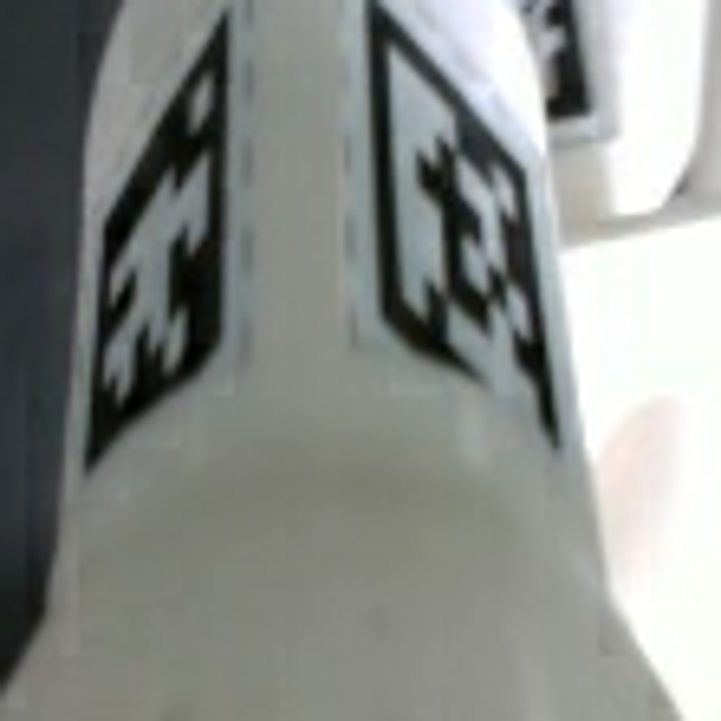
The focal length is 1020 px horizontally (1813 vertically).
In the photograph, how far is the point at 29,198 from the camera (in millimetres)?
189

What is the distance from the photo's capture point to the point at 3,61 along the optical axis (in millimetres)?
181

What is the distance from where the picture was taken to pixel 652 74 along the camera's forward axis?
8.29 inches

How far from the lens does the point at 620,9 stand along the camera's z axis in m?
0.204

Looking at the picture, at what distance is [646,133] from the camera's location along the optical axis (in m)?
0.213

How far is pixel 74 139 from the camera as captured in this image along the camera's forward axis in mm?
189

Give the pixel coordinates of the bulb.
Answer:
[302, 399]

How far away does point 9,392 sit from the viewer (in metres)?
0.197
